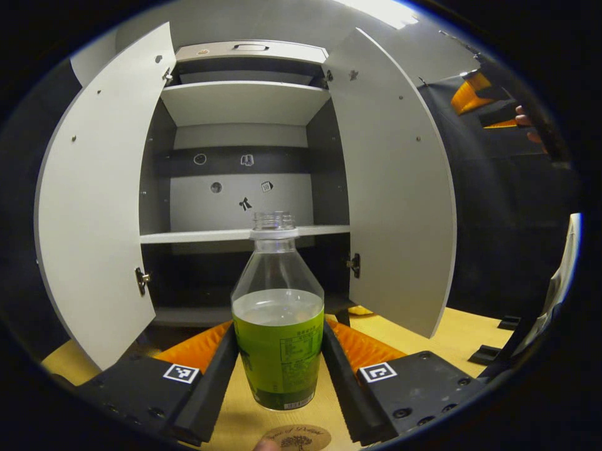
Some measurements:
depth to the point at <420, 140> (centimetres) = 25
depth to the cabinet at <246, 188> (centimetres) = 65
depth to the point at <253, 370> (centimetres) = 10
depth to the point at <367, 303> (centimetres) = 39
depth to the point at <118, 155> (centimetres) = 21
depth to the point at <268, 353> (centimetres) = 9
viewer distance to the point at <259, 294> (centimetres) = 10
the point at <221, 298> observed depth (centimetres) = 47
